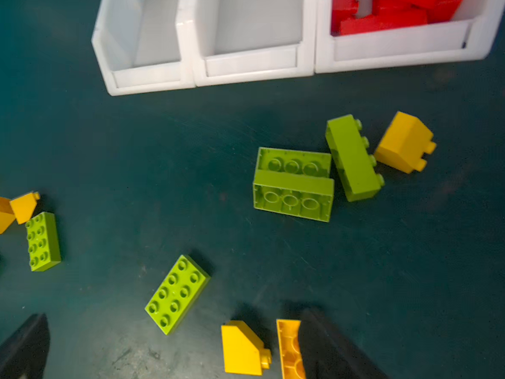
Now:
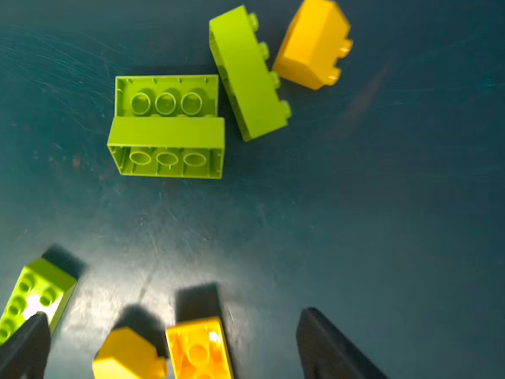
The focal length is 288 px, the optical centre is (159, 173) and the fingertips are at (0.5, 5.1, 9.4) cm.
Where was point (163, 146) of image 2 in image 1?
[289, 189]
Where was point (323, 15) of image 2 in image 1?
[409, 124]
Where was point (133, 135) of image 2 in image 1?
[269, 180]
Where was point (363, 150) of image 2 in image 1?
[452, 222]
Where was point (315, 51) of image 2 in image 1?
[403, 145]
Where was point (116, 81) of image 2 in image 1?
[259, 150]
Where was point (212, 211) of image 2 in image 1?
[319, 247]
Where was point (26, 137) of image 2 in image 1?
[192, 177]
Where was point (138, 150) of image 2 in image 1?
[271, 191]
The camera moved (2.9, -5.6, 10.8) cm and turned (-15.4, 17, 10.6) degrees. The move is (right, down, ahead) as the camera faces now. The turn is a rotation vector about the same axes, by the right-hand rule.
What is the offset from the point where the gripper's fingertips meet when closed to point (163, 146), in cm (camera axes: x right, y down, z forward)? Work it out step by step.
Same point in image 1: (289, 189)
Lens distortion: small
With the camera's turn undone = (289, 189) rotated by (15.4, -17, -10.6) degrees = (192, 97)
Disparity in y = 97 − 146 = -49 px
Pixels from centre = 97 − 173 = -76 px
Depth = (focal length × move down − pixels from centre × move ahead) / disparity = (288 × (-5.6) − (-76) × 10.8) / (-49) = (-1612.8 − (-820.8)) / (-49) = -792 / (-49) = 16.2 cm
Right of the camera = (x − centre x) × depth / focal length = (163 − 159) × 16.2 / 288 = 0.2 cm
Down from the camera = (y − centre y) × depth / focal length = (146 − 173) × 16.2 / 288 = -1.5 cm
Offset = (right, down, depth) − fingertips = (0.2, -1.5, 16.2) − (0.5, 5.1, 9.4) = (-0.3, -6.6, 6.8) cm
If I closed now, would that point be between the fingertips? no
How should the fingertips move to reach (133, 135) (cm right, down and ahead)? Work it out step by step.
Same point in image 1: (269, 180)
Lens distortion: small
With the camera's turn undone = (269, 180) rotated by (15.4, -17, -10.6) degrees = (173, 91)
Disparity in y = 91 − 135 = -44 px
Pixels from centre = 91 − 173 = -82 px
Depth = (focal length × move down − pixels from centre × move ahead) / disparity = (288 × (-5.6) − (-82) × 10.8) / (-44) = (-1612.8 − (-885.6)) / (-44) = -727.2 / (-44) = 16.5 cm
Right of the camera ≈ -1.5 cm
Down from the camera ≈ -2.0 cm
Offset = (right, down, depth) − fingertips = (-1.5, -2.0, 16.5) − (0.5, 5.1, 9.4) = (-2.0, -7.1, 7.1) cm
If I closed now, would that point be between the fingertips? no
